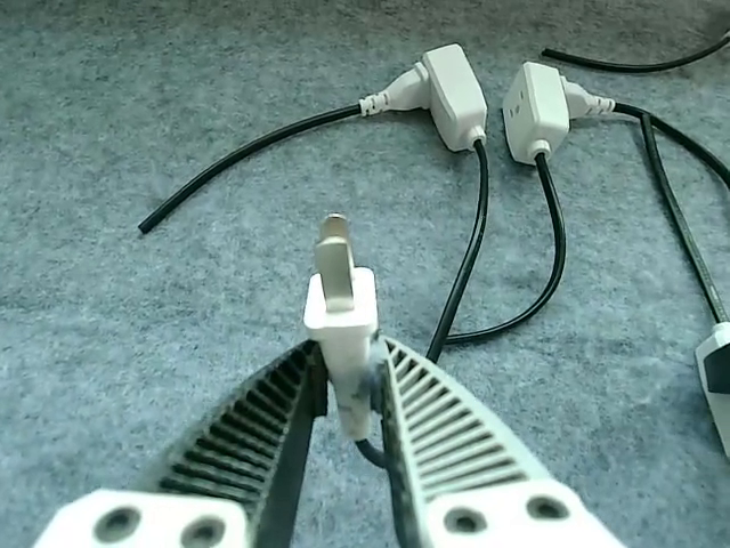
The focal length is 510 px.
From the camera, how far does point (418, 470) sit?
86 millimetres

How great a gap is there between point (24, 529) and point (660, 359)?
0.239 metres

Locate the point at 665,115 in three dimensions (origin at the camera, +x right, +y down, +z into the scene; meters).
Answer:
(0.172, -0.091, 0.296)

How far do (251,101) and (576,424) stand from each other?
0.721 ft

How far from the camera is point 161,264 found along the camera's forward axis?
21.7 centimetres

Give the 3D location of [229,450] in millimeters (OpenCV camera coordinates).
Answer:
(-24, 31, 90)

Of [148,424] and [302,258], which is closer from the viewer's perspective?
[148,424]

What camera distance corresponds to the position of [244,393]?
10.4 centimetres

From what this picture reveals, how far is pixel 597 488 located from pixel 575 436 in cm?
1.8

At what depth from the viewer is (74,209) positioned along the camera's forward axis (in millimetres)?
228

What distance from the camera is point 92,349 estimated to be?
195 mm

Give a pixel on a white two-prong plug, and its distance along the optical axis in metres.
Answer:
[340, 301], 0.113 metres

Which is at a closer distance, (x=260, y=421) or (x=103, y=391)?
(x=260, y=421)

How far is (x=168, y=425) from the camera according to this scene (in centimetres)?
18.2

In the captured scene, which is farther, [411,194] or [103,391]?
[411,194]

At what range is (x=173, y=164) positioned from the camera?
0.810ft

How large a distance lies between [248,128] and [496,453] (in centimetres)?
22.0

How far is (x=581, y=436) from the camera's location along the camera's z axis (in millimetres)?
193
